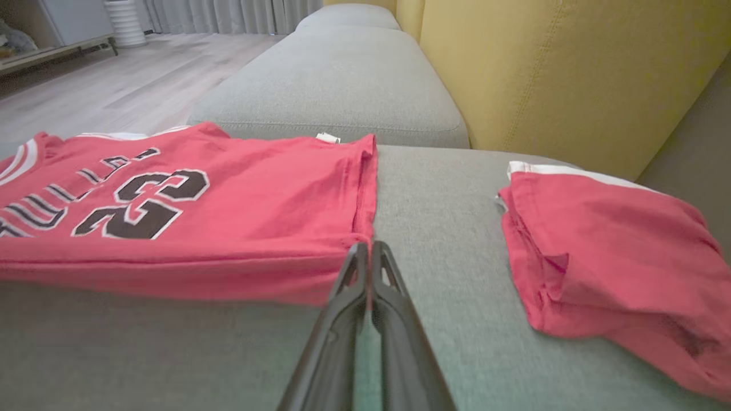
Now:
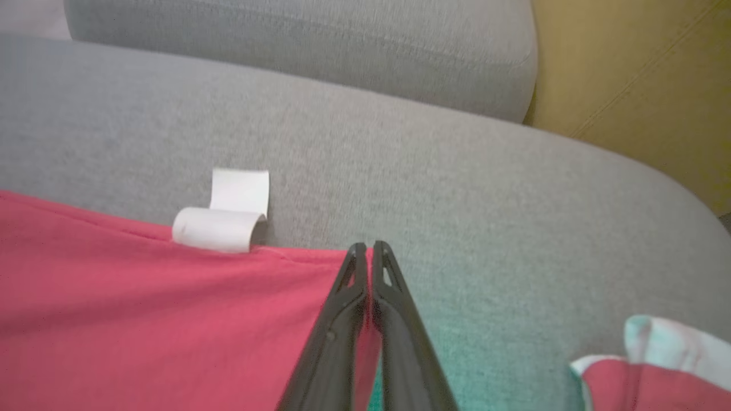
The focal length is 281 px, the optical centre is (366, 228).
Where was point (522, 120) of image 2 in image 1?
hidden
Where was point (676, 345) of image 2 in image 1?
[521, 165]
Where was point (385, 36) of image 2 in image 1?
[377, 126]
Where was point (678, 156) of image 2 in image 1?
[564, 154]
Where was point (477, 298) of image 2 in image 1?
[448, 186]
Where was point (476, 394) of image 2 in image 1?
[455, 208]
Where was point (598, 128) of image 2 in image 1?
[510, 150]
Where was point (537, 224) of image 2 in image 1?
[471, 167]
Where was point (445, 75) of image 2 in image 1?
[414, 140]
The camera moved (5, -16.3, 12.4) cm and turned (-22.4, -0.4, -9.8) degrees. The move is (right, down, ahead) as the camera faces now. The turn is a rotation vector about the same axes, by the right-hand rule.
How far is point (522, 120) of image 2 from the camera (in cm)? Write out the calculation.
Same point in image 1: hidden, so can't triangulate
Estimated depth ≈ 32.9 cm
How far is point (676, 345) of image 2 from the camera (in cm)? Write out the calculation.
Same point in image 1: (521, 165)
Lens distortion: too large to triangulate
Estimated depth ≈ 9.0 cm
